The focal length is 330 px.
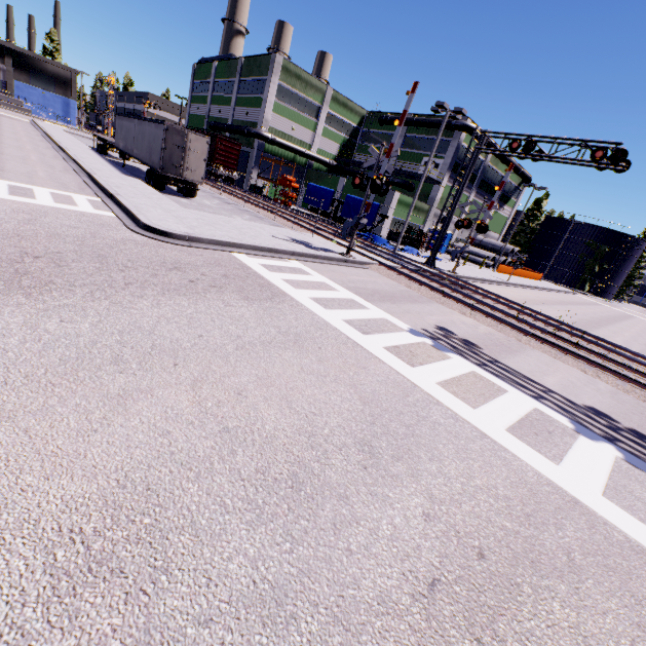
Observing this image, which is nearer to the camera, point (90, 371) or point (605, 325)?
point (90, 371)

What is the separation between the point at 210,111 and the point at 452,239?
133ft

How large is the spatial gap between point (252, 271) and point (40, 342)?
616cm

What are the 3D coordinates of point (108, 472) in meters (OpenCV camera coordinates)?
(-1.86, 1.30, 2.83)

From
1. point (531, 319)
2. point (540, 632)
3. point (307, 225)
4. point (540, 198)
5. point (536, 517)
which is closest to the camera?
point (540, 632)

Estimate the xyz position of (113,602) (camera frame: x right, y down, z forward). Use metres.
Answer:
(-1.33, 1.77, 2.07)

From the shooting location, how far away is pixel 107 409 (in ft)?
11.4

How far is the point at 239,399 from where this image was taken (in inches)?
168

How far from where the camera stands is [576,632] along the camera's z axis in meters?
2.78

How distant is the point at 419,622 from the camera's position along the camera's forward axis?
2.49 metres

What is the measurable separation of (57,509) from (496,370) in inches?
339

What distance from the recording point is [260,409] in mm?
4197

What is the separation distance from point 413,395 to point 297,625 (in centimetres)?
399

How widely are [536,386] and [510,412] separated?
2.37m

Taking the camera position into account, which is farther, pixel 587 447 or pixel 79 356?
pixel 587 447

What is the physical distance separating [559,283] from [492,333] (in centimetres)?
6770

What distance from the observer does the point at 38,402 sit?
3.29 metres

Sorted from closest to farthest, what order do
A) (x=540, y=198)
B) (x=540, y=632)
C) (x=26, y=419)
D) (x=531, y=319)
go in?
(x=540, y=632), (x=26, y=419), (x=531, y=319), (x=540, y=198)

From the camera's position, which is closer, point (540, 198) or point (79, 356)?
point (79, 356)

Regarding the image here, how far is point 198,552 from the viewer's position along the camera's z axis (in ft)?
8.13

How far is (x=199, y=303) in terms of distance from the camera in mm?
6618

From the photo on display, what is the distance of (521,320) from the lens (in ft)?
47.3

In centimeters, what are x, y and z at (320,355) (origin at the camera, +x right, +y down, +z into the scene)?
(-4, 61, 609)
